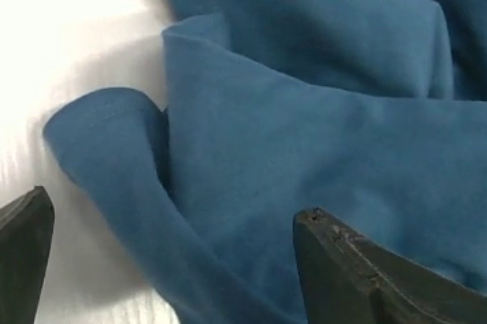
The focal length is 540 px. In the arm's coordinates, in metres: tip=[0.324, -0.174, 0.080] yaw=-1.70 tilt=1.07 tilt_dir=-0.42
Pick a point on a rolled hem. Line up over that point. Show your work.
Rolled hem: at (174, 208)
Where the gripper would land: (146, 220)
Offset right in the picture ≈ 0.007 m
Offset up in the picture ≈ 0.003 m
Picture right, in the arm's axes = (cos(yaw), sin(yaw)) = (cos(-1.70), sin(-1.70)) = (-0.129, -0.992)
Picture up, in the arm's axes = (-sin(yaw), cos(yaw)) = (0.992, -0.129)
Move = offset right × picture right + offset up × picture up = 0.007 × (-0.129, -0.992) + 0.003 × (0.992, -0.129) = (0.002, -0.007) m
Target = tip + move = (0.324, -0.174) + (0.002, -0.007) = (0.326, -0.181) m
Length of the move = √(0.002² + (-0.007)²) = 0.007 m
Lined up to begin with (within 0.02 m)? 0.007 < 0.02, so yes
